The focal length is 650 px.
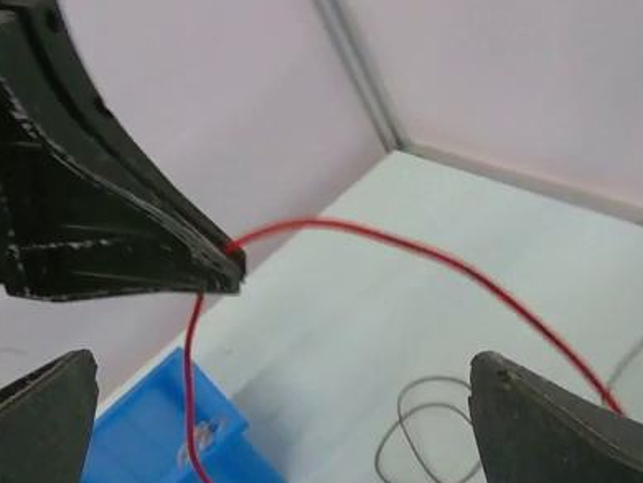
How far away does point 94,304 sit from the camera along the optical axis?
2.728 ft

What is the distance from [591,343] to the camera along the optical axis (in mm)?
570

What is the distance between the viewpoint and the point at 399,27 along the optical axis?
80.0 centimetres

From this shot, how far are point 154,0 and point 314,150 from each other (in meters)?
0.30

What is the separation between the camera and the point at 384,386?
0.64 meters

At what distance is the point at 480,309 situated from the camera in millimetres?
658

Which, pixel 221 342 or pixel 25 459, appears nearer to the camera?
pixel 25 459

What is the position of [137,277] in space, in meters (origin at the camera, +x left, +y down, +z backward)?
(0.071, 0.014, -0.247)

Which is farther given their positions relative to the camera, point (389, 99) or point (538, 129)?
point (389, 99)

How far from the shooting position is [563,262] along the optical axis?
25.80 inches

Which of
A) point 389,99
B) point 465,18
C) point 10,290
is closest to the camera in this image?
point 10,290

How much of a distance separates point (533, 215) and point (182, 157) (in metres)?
0.44

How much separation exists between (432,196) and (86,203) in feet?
2.13

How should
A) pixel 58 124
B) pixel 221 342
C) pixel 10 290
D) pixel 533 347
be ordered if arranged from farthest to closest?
1. pixel 221 342
2. pixel 533 347
3. pixel 10 290
4. pixel 58 124

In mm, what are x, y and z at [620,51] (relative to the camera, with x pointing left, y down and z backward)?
(-254, -161, -574)

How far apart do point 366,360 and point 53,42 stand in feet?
1.69

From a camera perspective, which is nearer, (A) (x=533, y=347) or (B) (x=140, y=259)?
(B) (x=140, y=259)

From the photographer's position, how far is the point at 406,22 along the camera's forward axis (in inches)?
30.95

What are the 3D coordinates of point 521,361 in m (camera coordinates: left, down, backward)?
(-0.181, 0.110, -0.588)

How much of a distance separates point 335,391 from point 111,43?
18.62 inches

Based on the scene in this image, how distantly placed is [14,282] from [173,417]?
0.46m

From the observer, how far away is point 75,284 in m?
0.24

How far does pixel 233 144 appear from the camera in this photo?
87.0 centimetres
